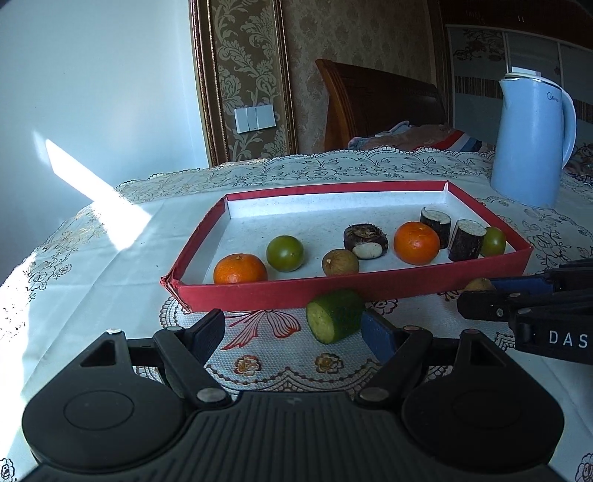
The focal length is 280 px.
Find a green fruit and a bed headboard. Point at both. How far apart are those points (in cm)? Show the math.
Green fruit: at (285, 253), depth ≈ 23.7 cm
Bed headboard: at (369, 101), depth ≈ 129.4 cm
Offset across the image ≈ 88.3 cm
Depth offset = 129.4 - 23.7 = 105.7 cm
Straight-line distance = √(offset across the image² + depth offset²) = √(88.3² + 105.7²) = 137.7 cm
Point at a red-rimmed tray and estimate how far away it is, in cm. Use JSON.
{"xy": [315, 213], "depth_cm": 35.6}
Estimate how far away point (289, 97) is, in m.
1.01
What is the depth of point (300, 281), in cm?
18.8
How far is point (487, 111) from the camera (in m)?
2.55
